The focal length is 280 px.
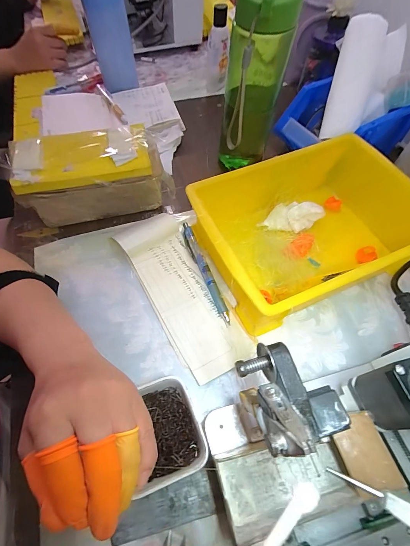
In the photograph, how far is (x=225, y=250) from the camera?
0.277 metres

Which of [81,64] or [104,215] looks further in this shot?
[81,64]

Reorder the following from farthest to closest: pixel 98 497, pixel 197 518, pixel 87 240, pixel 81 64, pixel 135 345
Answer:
pixel 81 64, pixel 87 240, pixel 135 345, pixel 197 518, pixel 98 497

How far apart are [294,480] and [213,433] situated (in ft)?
0.239

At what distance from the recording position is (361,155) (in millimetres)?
371

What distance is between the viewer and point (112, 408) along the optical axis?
6.12 inches

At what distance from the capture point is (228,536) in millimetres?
210

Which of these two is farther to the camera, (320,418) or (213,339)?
(213,339)

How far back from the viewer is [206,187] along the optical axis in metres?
0.327

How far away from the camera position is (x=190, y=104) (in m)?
0.583

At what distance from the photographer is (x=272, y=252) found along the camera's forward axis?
349 mm

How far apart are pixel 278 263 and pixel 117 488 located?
0.893 feet

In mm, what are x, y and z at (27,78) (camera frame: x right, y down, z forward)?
(-377, -406, 592)

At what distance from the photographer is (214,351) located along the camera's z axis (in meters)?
0.288

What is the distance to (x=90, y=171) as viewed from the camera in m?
0.312

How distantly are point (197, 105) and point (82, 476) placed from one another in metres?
0.631

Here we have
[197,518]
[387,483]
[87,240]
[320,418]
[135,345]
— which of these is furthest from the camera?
[87,240]

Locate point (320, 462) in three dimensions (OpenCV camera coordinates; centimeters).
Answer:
(9.7, 16.0, 22.6)

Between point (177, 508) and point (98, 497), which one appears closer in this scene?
point (98, 497)

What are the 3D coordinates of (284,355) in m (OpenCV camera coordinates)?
(0.046, 0.049, 0.160)

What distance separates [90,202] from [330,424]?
1.129ft

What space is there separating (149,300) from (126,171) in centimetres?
15.0

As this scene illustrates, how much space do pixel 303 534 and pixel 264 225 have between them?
12.31 inches
